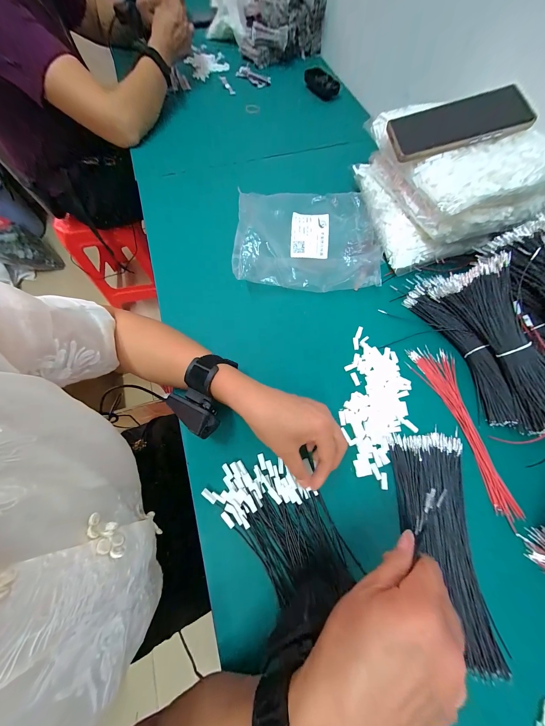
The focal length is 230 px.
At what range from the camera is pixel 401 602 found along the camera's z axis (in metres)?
0.161

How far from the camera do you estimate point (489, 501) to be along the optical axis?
0.288m

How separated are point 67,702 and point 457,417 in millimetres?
450

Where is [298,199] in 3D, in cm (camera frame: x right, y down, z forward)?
(4.4, -28.0, 39.9)

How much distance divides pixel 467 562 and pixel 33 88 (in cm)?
119.2

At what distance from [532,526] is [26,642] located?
47.8 cm

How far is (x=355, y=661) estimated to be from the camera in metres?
0.149

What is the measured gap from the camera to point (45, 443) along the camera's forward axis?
0.646ft

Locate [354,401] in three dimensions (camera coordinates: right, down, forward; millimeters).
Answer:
(114, 54, 326)

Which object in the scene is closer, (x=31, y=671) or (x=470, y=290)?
(x=31, y=671)

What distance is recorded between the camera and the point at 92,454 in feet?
0.781

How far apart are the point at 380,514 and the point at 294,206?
0.489m

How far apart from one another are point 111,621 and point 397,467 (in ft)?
1.057

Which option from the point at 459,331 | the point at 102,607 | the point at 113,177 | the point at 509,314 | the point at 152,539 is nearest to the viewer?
the point at 102,607

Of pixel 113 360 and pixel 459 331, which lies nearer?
pixel 113 360

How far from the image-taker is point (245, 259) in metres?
0.350

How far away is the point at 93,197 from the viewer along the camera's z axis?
2.528 feet

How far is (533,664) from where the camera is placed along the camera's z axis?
9.49 inches

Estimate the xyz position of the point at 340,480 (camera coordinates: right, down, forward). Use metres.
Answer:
(0.086, 0.148, 0.294)

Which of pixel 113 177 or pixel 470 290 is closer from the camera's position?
pixel 470 290

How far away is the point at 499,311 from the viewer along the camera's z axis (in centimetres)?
31.3

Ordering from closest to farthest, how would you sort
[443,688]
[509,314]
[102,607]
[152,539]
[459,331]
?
[443,688]
[102,607]
[152,539]
[509,314]
[459,331]

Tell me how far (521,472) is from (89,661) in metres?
0.478
